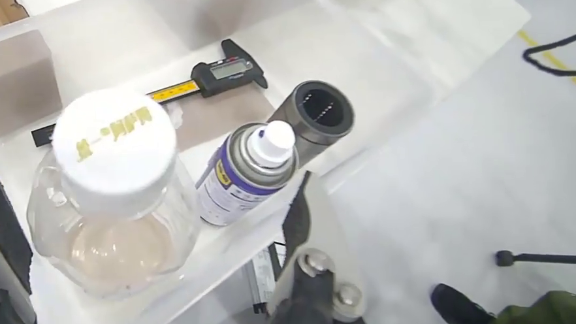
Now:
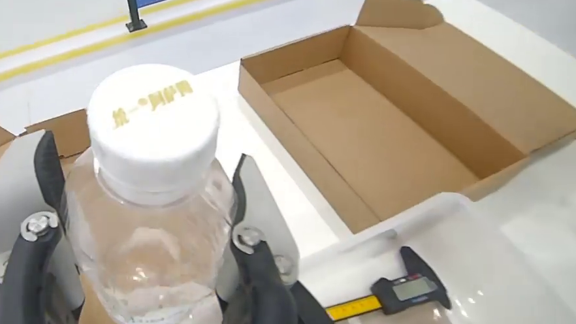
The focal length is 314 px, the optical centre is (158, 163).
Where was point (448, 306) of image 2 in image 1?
[264, 85]
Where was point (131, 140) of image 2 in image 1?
moved
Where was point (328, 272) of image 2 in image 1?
[150, 67]
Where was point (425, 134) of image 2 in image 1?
out of view
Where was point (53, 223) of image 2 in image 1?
moved
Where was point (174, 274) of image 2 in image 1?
moved
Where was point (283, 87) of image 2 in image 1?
out of view
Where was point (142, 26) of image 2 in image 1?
out of view
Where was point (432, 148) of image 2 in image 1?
out of view
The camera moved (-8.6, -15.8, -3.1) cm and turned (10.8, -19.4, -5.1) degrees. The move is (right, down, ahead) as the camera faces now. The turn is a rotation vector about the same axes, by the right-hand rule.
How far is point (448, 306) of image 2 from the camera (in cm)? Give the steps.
Same point in image 1: (264, 85)
Lens distortion: too large to triangulate
Depth ≈ 30.6 cm
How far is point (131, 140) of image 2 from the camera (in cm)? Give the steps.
Same point in image 1: it moved, so can't triangulate
Depth ≈ 7.8 cm
